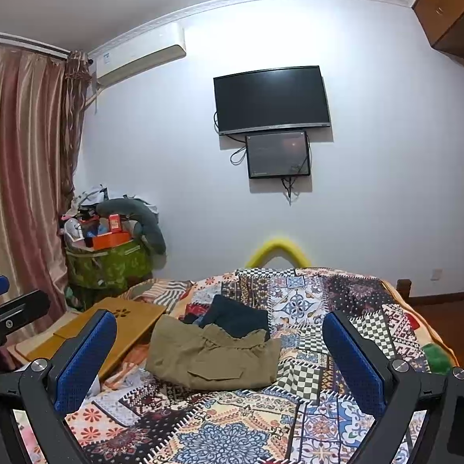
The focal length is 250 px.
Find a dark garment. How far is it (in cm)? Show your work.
Location: (239, 319)
Opposite edges: (208, 310), (269, 329)
Size in pixels = √((269 - 208)² + (329 - 310)²) = 64 px
Actual size ≈ 18.8 cm
Distance = focal length × actual size / size in pixels = 250 × 18.8 / 64 = 73.4 cm
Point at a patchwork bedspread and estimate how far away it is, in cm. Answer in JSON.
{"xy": [155, 438], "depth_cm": 27.9}
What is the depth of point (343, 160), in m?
1.374
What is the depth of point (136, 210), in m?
1.718
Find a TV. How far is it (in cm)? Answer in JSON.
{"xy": [286, 96], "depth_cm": 131.5}
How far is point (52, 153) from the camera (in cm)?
161.1
